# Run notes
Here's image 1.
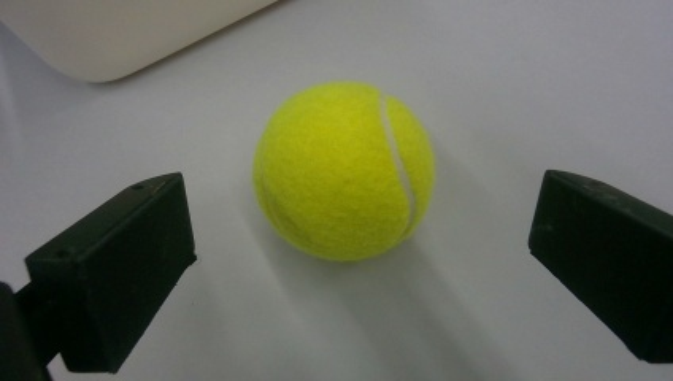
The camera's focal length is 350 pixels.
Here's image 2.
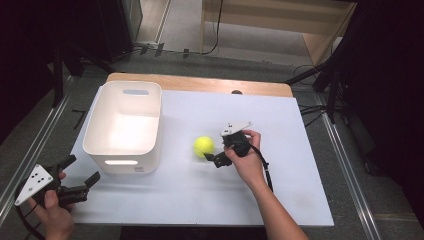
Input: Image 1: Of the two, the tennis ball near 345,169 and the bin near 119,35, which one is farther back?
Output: The bin.
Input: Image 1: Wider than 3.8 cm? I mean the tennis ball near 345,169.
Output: Yes.
